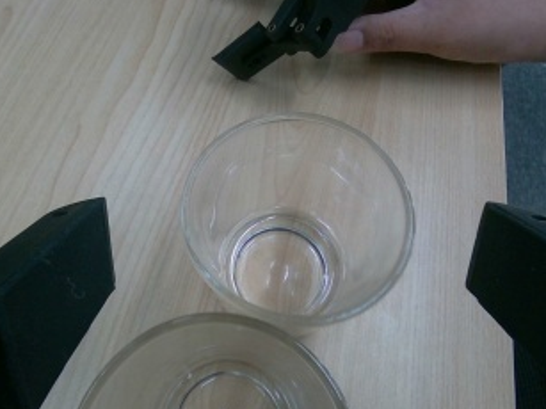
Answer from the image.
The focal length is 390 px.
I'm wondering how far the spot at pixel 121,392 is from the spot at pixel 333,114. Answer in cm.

19.4

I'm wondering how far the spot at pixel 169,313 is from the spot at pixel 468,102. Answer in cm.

22.4

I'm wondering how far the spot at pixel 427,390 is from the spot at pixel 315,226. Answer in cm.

9.3

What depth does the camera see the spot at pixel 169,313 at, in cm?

18.8

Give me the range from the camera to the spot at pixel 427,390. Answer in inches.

7.1

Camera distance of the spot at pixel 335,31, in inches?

8.0

